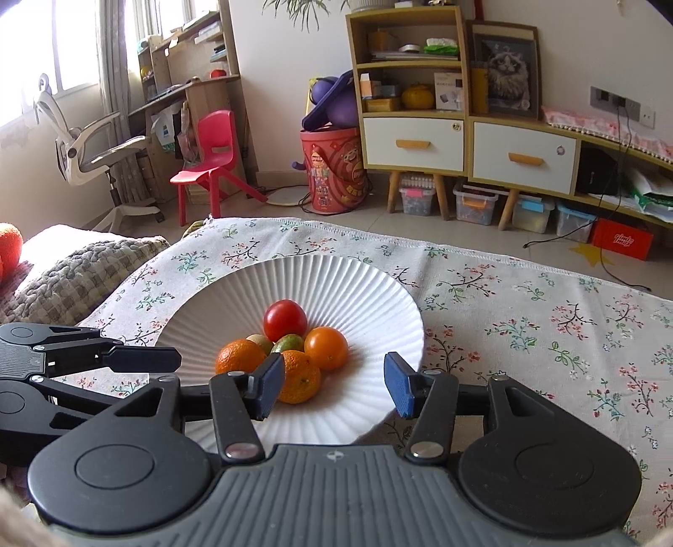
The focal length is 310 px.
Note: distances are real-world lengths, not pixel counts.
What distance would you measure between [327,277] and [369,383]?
0.394ft

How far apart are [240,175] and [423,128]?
0.996 meters

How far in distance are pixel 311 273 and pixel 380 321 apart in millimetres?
89

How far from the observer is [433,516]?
38 millimetres

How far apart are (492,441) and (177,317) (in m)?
0.261

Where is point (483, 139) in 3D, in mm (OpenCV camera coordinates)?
(484, -471, 847)

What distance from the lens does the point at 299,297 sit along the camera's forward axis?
28.5 centimetres

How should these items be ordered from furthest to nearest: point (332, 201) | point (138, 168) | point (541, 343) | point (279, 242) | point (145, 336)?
point (138, 168)
point (332, 201)
point (279, 242)
point (145, 336)
point (541, 343)

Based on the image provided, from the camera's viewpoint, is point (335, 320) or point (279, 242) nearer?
point (335, 320)

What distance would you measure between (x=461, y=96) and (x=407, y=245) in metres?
0.871

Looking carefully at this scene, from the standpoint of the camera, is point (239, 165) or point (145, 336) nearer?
point (145, 336)

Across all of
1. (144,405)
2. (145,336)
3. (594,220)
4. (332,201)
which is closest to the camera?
(144,405)

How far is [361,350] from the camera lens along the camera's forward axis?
22.7 cm

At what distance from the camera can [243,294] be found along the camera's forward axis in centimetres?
28.7

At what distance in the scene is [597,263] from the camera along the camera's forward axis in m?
0.798

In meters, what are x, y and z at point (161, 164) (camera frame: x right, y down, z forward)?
(-1.128, -0.800, 1.724)

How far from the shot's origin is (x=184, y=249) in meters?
0.412

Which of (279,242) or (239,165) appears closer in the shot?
(279,242)

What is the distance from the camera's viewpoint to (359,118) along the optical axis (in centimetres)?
100.1

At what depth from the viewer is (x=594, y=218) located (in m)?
0.808

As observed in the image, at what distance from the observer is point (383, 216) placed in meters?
1.205

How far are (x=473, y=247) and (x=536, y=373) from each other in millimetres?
844

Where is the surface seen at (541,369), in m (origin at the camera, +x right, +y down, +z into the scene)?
(0.171, 0.069, 0.209)
